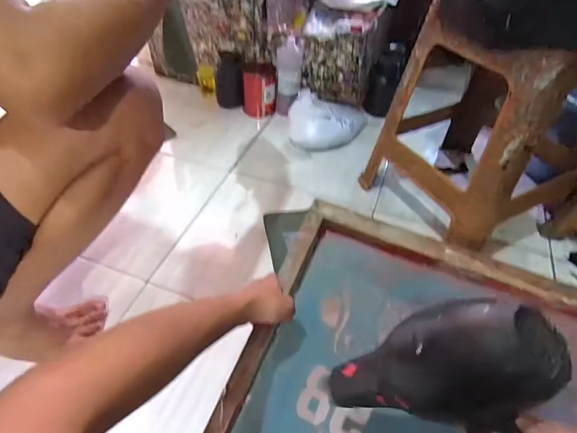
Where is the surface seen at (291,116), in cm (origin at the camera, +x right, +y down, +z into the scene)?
(0.7, -30.0, 116.6)

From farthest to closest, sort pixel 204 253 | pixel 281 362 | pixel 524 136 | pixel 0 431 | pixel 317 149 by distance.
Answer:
1. pixel 317 149
2. pixel 204 253
3. pixel 524 136
4. pixel 281 362
5. pixel 0 431

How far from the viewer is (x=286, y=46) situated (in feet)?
3.808

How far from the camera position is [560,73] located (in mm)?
606

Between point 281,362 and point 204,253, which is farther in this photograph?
point 204,253

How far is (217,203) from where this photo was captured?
97.1 centimetres

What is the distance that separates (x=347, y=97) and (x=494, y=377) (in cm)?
110.7

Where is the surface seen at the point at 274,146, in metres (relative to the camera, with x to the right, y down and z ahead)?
(-0.044, -0.207, 1.151)

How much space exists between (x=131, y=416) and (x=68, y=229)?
32.2 centimetres

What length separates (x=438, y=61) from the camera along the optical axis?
4.016ft

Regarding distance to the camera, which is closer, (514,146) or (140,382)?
(140,382)

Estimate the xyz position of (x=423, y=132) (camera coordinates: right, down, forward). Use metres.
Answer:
(0.407, -0.255, 1.192)

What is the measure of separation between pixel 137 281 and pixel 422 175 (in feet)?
2.110

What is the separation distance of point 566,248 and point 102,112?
1.023 m

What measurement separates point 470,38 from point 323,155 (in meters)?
0.536

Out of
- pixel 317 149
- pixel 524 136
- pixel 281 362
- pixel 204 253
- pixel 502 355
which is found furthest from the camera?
pixel 317 149

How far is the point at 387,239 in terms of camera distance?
0.601m

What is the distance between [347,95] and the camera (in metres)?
1.244

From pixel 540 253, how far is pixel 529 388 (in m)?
0.781

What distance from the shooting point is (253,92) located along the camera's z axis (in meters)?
1.240

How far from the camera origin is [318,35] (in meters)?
1.145

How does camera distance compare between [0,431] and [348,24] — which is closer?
[0,431]

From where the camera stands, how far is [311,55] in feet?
3.997
